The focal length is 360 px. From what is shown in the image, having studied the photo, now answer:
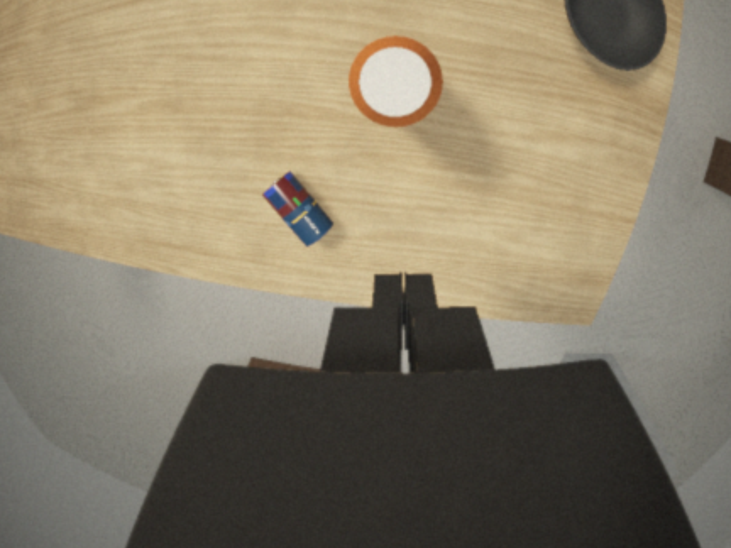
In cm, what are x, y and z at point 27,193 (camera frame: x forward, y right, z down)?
(34.0, -48.6, -9.7)

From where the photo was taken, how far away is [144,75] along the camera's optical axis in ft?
0.858

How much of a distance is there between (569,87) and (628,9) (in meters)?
0.104

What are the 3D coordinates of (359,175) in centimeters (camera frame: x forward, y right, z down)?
(30.1, -0.6, -8.6)

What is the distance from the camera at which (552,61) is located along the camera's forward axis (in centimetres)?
23.2

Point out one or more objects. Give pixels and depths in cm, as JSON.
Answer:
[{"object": "bottle", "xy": [395, 82], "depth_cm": 13.3}, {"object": "bowl", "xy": [615, 9], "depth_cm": 19.1}, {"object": "battery", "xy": [298, 208], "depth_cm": 28.9}]

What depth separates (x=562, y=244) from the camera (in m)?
0.318

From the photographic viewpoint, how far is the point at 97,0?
216mm

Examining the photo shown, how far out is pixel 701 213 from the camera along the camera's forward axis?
3.742 ft

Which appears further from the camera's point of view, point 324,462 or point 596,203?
point 596,203

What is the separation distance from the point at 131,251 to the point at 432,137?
0.361 meters

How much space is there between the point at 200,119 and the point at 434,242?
24.9 centimetres

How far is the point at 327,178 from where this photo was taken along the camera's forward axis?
305 mm

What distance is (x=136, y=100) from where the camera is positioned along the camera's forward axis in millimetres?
275

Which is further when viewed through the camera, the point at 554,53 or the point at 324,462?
the point at 554,53

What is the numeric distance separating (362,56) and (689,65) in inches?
64.03

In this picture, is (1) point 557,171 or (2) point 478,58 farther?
(1) point 557,171

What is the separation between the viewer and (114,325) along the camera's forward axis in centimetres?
178.9
